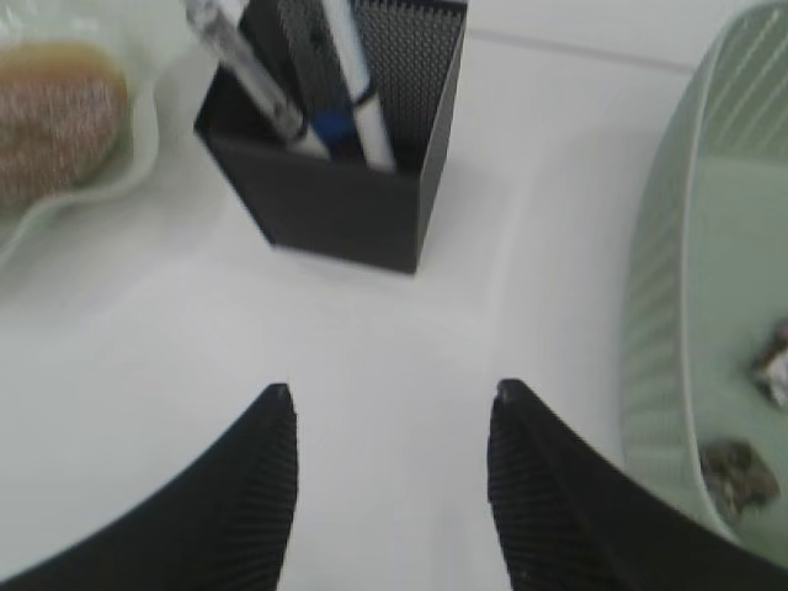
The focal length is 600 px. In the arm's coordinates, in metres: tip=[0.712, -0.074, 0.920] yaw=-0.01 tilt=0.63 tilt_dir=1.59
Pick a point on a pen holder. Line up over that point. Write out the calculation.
Pen holder: at (340, 208)
Where the gripper would land: (392, 398)
Error right in the image ~ -0.018 m
Error up in the image ~ 0.067 m
Image right, in the arm's axes = (cos(yaw), sin(yaw)) = (cos(-0.01), sin(-0.01)) = (1.000, -0.010)
Image up, in the arm's axes = (-sin(yaw), cos(yaw)) = (0.010, 1.000)
Move = error right * image right + error up * image up = -0.018 * (1.000, -0.010) + 0.067 * (0.010, 1.000) = (-0.017, 0.067) m
Goal = tip + move = (0.712, -0.074) + (-0.017, 0.067) = (0.695, -0.007) m
Distance to move = sqrt((-0.017)**2 + 0.067**2) = 0.069 m
Lined up to begin with (within 0.02 m)? 0.069 >= 0.02, so no
